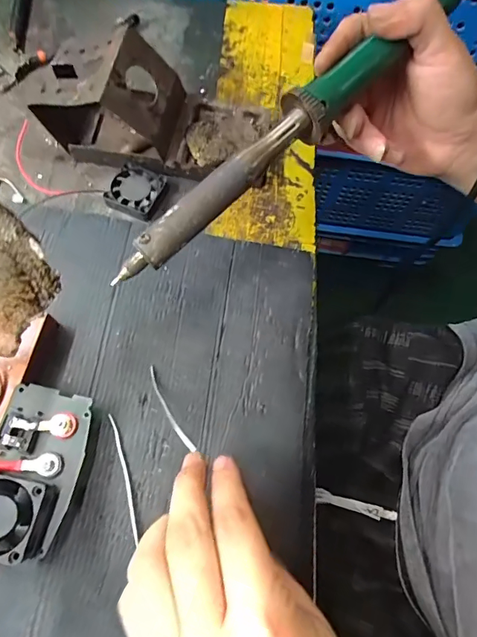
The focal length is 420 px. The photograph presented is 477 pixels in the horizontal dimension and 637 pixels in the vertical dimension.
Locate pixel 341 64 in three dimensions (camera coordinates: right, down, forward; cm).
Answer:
(5.8, -14.2, 23.7)

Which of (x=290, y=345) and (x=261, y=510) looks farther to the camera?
(x=290, y=345)

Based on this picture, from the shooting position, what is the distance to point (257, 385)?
298 mm

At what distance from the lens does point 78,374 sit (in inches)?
11.53

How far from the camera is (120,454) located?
275 mm

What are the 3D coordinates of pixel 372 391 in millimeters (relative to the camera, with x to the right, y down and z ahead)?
(120, 66, 378)

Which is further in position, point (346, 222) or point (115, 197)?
point (346, 222)

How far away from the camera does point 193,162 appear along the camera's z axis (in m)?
0.347

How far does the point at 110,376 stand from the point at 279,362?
12.0 cm

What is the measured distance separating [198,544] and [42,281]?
165 millimetres

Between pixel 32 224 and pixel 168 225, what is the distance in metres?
0.167

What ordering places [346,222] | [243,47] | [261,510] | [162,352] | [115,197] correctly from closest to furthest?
[261,510]
[162,352]
[115,197]
[243,47]
[346,222]

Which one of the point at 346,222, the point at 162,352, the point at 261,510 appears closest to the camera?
the point at 261,510

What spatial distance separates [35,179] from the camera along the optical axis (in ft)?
1.160

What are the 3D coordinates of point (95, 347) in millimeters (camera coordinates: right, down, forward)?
(-102, 21, 301)

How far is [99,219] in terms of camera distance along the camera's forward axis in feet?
1.114

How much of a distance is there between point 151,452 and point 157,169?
224mm

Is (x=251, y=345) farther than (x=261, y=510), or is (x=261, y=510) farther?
(x=251, y=345)

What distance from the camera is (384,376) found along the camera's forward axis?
0.384 metres

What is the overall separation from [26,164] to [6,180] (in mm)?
22

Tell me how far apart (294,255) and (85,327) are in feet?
0.552

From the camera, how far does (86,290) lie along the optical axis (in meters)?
0.319

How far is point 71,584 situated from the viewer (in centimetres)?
24.6
